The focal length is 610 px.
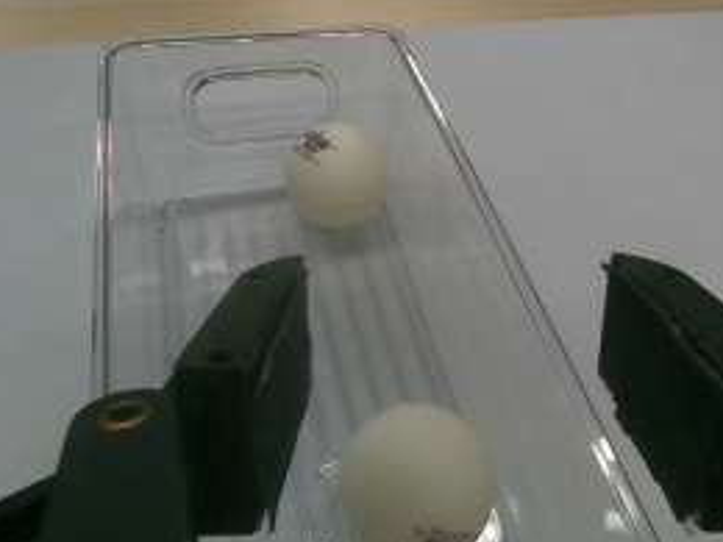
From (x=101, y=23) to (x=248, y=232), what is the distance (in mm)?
214

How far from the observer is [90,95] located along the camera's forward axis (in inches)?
11.52

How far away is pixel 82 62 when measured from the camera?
1.009ft

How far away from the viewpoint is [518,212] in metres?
0.26

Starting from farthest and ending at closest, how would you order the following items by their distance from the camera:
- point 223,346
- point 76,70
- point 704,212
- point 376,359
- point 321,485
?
point 76,70 → point 704,212 → point 376,359 → point 321,485 → point 223,346

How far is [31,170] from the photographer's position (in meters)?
0.26

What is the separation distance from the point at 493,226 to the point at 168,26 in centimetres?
24.8

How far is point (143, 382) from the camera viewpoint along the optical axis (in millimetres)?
207

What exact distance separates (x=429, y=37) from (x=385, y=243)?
0.16 m

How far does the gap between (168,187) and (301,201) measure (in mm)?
62

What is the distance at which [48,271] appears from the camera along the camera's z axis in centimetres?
23.2

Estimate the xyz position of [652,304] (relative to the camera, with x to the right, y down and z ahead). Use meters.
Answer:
(0.041, 0.005, 0.083)

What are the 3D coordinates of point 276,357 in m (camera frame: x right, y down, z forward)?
(-0.012, 0.012, 0.086)

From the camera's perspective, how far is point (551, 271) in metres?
0.24

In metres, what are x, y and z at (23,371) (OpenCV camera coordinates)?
(-0.113, 0.034, 0.209)

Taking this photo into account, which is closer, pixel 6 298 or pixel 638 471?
pixel 638 471

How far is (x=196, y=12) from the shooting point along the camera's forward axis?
15.12 inches

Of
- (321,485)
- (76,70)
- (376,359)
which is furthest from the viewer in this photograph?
(76,70)

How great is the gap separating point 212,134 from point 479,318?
4.90 inches

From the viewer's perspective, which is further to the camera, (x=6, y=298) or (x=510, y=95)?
(x=510, y=95)

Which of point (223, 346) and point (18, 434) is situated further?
point (18, 434)

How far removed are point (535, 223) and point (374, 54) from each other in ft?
0.33

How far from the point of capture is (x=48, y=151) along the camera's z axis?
0.27 meters
